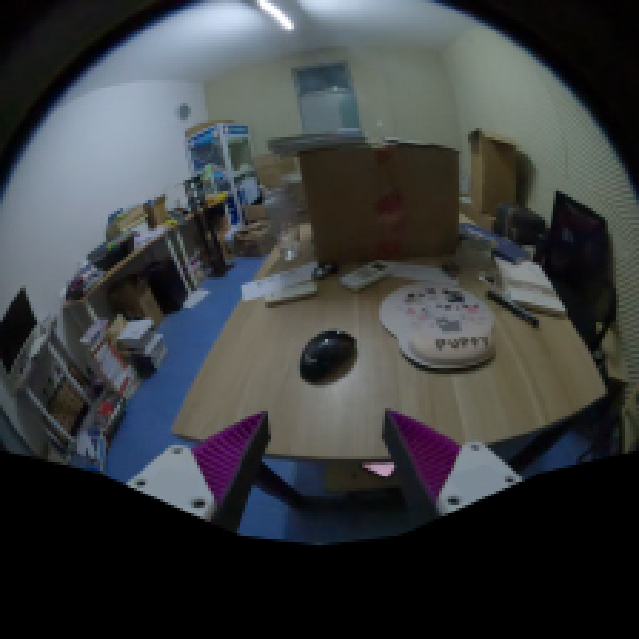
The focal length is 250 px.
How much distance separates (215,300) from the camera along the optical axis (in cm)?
214.0

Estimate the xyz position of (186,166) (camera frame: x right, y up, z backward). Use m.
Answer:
(-1.857, 2.119, -2.615)

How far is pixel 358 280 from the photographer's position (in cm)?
55.6

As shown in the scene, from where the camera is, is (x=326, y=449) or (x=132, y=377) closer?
(x=326, y=449)

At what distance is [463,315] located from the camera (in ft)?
1.406

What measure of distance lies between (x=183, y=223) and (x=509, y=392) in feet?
9.049

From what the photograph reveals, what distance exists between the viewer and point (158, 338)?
151.5 cm

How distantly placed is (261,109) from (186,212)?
2157 mm

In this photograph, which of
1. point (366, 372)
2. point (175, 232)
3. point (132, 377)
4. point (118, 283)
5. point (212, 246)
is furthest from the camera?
point (212, 246)

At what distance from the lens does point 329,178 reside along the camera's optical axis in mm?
526

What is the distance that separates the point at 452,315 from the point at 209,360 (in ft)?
1.555

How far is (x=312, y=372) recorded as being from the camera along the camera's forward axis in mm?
371

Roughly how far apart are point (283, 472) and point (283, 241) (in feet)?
2.922

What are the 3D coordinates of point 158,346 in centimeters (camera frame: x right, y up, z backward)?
(-115.8, -19.9, -150.8)

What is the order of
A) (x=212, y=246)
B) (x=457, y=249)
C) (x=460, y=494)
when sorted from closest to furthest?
(x=460, y=494) → (x=457, y=249) → (x=212, y=246)

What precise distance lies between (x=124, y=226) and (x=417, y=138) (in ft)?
12.923

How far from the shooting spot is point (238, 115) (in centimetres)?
277.0

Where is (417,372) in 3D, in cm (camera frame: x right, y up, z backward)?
(14.8, -8.1, -35.2)

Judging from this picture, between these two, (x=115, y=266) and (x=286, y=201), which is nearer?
(x=286, y=201)

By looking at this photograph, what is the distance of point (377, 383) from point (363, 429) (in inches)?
3.04

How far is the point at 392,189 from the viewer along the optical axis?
537 millimetres

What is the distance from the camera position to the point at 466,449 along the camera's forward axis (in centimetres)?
9.2

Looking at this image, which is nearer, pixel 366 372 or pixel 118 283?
pixel 366 372
